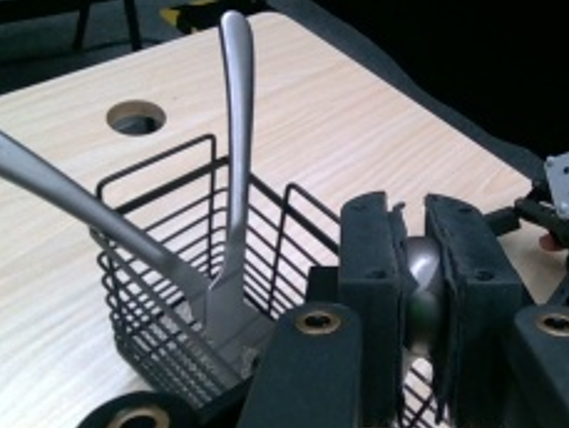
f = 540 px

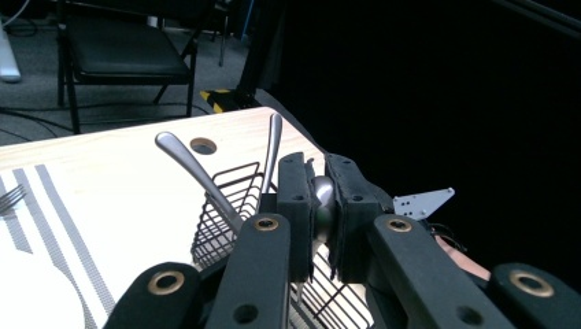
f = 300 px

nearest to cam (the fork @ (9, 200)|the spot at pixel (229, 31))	the fork @ (9, 200)
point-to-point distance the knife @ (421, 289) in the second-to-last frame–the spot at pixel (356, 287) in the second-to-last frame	0.6 in
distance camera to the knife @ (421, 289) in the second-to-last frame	3.5 in
